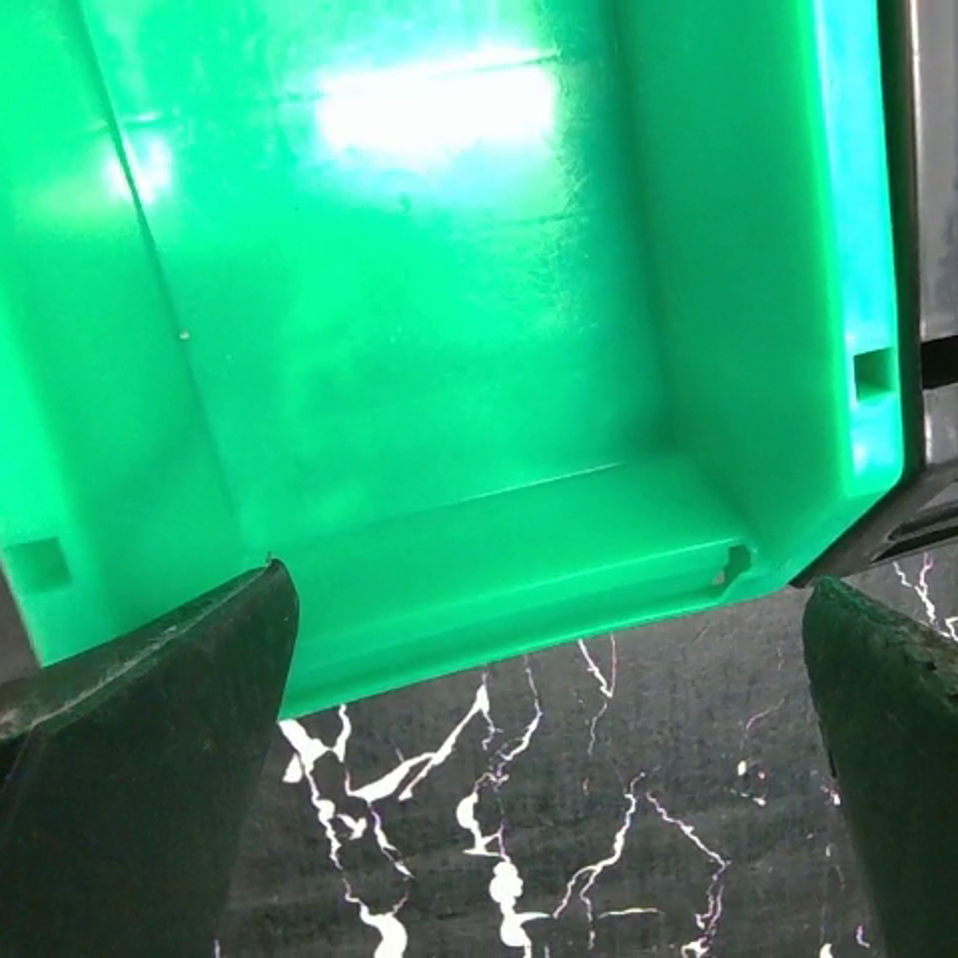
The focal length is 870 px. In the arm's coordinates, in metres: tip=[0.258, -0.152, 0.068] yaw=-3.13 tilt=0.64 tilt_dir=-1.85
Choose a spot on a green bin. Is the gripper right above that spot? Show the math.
Green bin: at (398, 280)
Where the gripper would land: (529, 567)
Gap right in the image ≈ -0.020 m
Gap up in the image ≈ 0.050 m
Image right, in the arm's axes = (cos(yaw), sin(yaw)) = (cos(-3.13), sin(-3.13)) = (-1.000, -0.012)
Image up, in the arm's axes = (-sin(yaw), cos(yaw)) = (0.012, -1.000)
Move = gap right × image right + gap up × image up = -0.020 × (-1.000, -0.012) + 0.050 × (0.012, -1.000) = (0.021, -0.050) m
New position = tip + move = (0.258, -0.152) + (0.021, -0.050) = (0.279, -0.202) m
Distance to move = √(0.021² + (-0.050)²) = 0.054 m
Lined up (within 0.02 m)? 0.054 ≥ 0.02, so no
